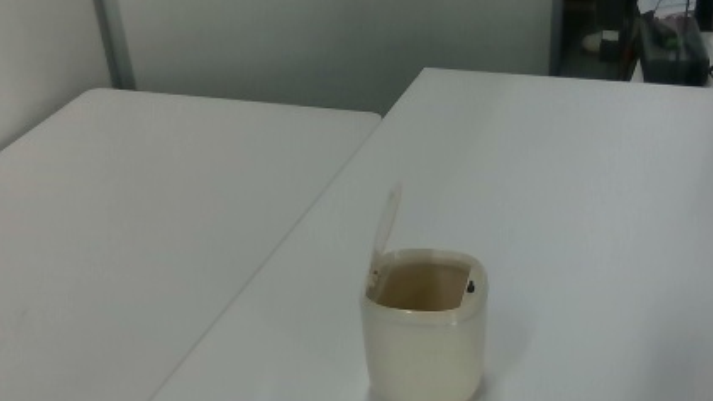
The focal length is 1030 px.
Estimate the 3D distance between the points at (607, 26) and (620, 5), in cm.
3.8
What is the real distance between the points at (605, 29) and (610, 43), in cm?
1.5
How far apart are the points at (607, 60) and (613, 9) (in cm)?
7.7
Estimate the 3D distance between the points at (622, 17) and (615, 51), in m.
0.05
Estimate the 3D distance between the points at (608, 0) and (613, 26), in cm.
3.8
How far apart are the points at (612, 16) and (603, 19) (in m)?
0.009
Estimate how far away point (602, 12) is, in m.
1.00
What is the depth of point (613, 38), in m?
1.04
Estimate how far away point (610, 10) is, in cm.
99.3
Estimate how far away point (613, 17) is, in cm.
101.1
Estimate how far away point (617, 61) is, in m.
1.06
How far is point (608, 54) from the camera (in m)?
1.05
